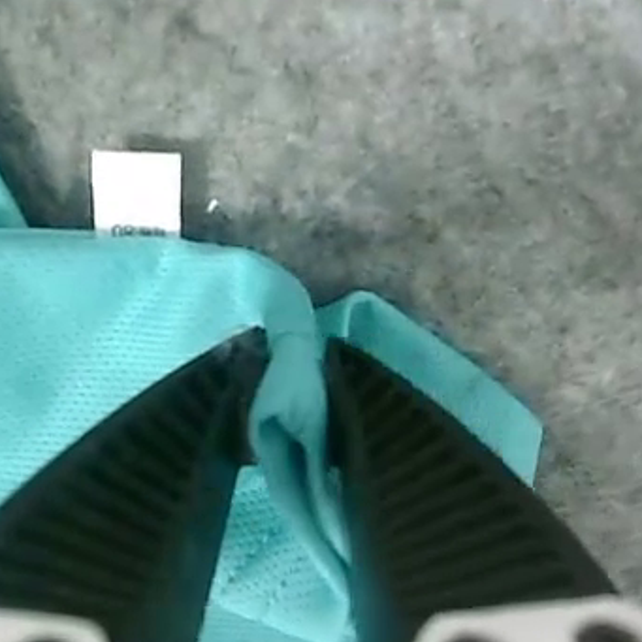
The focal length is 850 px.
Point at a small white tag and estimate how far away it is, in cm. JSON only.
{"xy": [136, 194], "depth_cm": 13.5}
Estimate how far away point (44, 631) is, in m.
0.072
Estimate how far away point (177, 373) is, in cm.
11.7
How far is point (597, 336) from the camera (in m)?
0.150
